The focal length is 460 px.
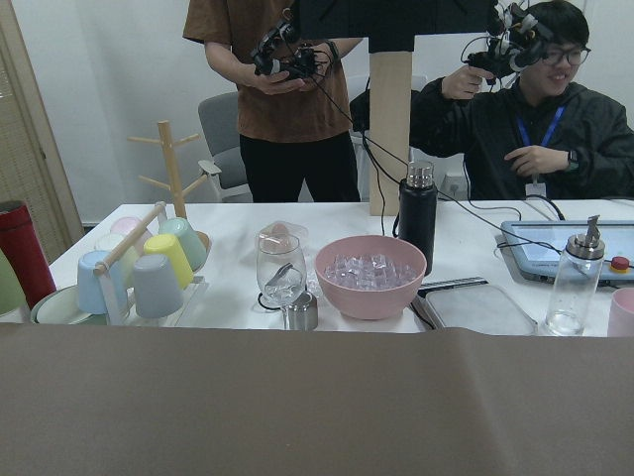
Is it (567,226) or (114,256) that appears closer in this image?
(114,256)

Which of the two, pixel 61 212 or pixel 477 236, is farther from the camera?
pixel 61 212

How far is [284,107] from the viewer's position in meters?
1.427

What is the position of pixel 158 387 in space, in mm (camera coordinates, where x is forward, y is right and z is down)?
(555, -192, 177)

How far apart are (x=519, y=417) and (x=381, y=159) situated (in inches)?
29.20

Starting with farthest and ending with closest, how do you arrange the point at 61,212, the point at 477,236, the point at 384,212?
the point at 61,212 → the point at 384,212 → the point at 477,236

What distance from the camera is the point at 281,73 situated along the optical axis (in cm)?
124.4

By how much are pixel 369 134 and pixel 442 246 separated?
316 mm

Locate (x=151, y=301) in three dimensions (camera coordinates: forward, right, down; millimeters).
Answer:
(708, -256, 94)

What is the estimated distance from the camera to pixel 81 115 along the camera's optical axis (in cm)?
248.2

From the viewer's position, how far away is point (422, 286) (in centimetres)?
87.1

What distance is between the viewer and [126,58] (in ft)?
7.682

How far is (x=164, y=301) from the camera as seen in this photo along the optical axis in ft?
2.352

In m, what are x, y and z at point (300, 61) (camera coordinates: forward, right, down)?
(1.273, -0.046, -0.493)

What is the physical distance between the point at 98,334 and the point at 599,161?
4.421 ft

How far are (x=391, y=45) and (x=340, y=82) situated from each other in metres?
0.445

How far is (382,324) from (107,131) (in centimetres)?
226.2

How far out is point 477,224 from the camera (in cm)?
113.7

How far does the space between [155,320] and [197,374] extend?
0.200 m

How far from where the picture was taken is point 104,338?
639 millimetres

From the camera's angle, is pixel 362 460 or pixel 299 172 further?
pixel 299 172

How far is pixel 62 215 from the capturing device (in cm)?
189.0

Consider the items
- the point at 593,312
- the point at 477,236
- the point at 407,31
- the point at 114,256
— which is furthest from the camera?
the point at 477,236
